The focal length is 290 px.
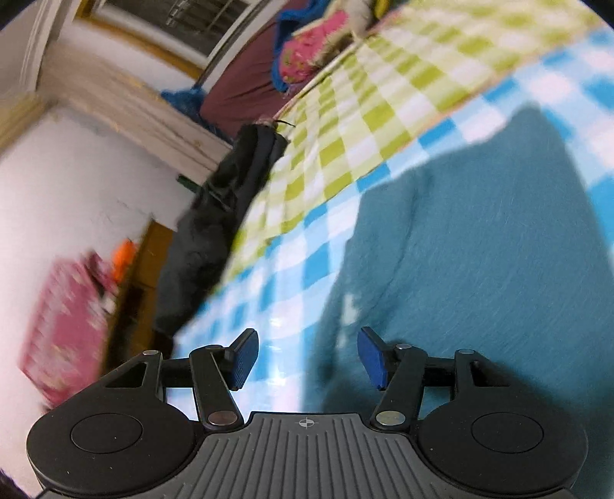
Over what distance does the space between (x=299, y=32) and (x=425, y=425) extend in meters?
1.701

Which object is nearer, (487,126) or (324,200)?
(487,126)

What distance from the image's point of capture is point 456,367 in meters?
0.074

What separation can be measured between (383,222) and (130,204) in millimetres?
2007

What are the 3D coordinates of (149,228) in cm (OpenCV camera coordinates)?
(-77.8, -18.2, 124.1)

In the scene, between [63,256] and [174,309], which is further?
[63,256]

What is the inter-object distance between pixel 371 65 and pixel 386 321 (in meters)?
0.620

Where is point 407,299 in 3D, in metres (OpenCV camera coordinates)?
(0.090, 0.031, 0.247)

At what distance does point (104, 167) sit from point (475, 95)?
226.5 centimetres

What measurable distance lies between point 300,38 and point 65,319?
1.893 metres

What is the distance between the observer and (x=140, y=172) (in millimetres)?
1875

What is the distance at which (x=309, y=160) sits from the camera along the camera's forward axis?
0.555m

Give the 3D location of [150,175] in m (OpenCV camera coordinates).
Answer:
(-1.242, -0.704, 1.937)

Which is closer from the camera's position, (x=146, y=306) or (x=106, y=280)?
(x=146, y=306)

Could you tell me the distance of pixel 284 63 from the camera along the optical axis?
1.316 m

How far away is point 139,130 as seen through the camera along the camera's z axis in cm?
171.7

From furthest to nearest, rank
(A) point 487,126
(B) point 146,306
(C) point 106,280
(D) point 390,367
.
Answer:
(C) point 106,280
(B) point 146,306
(A) point 487,126
(D) point 390,367

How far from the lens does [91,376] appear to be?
1.027 meters

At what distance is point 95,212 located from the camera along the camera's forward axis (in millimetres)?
1515

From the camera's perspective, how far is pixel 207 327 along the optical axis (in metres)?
0.624

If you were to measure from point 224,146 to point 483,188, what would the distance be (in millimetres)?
2052

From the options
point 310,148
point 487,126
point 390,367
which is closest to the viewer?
point 390,367

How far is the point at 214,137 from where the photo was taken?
1901mm
